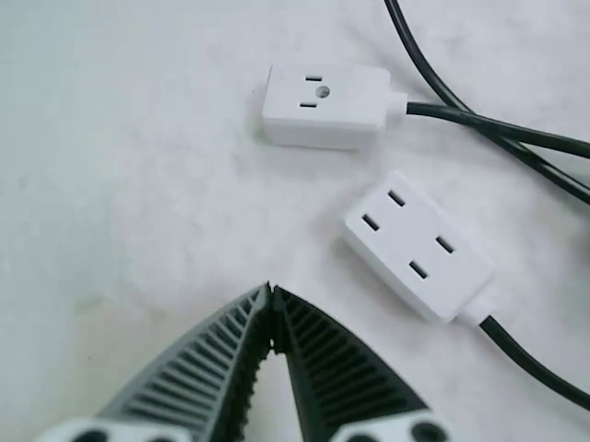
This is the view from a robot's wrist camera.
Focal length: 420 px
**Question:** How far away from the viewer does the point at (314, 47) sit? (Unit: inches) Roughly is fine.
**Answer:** 8 inches

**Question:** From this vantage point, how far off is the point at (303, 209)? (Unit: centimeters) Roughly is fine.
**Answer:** 18 centimeters

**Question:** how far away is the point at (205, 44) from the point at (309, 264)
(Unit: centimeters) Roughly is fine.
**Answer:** 13 centimeters

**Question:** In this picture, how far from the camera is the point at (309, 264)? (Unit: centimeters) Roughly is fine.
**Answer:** 18 centimeters

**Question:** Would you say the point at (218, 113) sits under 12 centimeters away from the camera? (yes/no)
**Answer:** no

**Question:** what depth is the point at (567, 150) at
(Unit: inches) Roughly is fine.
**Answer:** 6 inches

